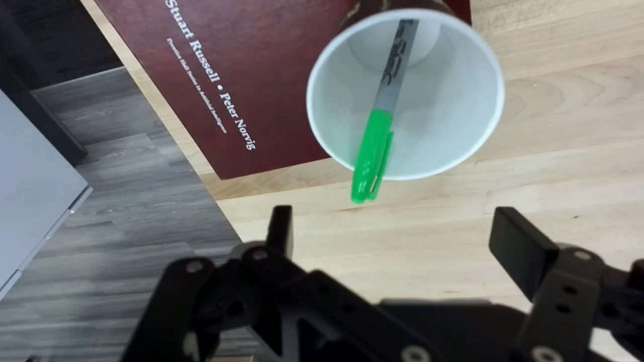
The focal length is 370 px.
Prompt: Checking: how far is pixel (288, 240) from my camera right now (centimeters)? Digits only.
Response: 13.0

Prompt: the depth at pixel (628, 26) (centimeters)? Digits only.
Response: 27.7

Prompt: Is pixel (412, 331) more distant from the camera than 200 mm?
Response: no

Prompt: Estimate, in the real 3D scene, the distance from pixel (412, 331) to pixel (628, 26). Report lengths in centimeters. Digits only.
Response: 32.6

